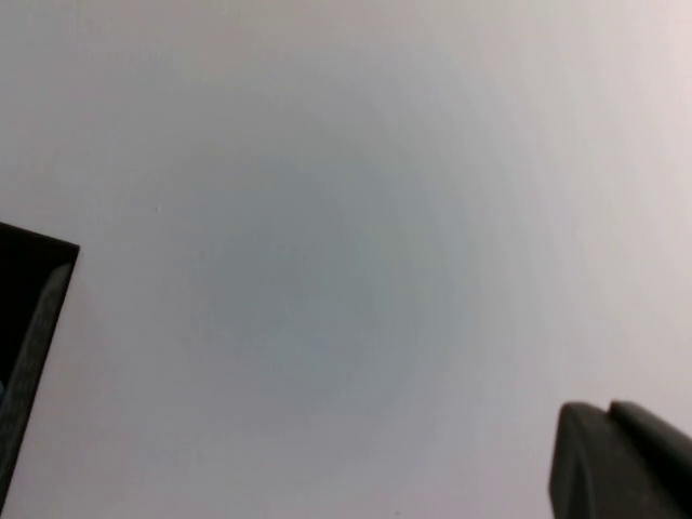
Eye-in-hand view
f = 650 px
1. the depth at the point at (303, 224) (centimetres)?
Approximately 49 centimetres
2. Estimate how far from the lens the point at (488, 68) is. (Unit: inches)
Approximately 19 inches
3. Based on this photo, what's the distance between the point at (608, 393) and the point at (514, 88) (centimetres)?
Approximately 24 centimetres
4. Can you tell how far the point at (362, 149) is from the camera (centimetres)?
Approximately 49 centimetres
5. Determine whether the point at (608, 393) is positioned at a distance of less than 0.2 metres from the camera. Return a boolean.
False
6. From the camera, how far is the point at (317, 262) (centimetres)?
Approximately 49 centimetres
